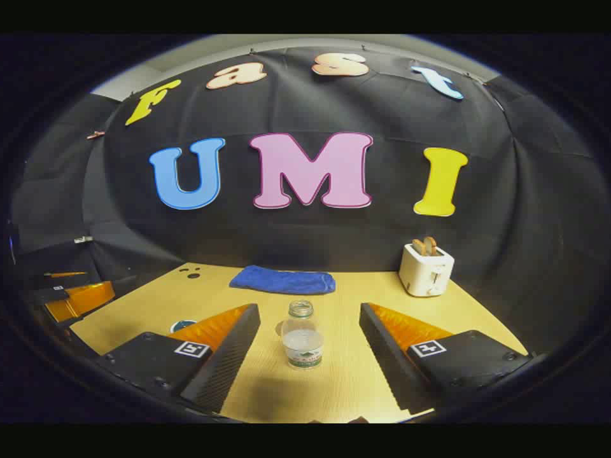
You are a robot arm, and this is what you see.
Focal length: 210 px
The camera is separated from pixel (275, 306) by 584mm.
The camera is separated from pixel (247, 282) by 720mm.
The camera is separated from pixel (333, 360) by 338mm.
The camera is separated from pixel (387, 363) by 83mm.
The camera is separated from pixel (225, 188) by 693mm.
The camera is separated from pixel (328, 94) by 556mm.
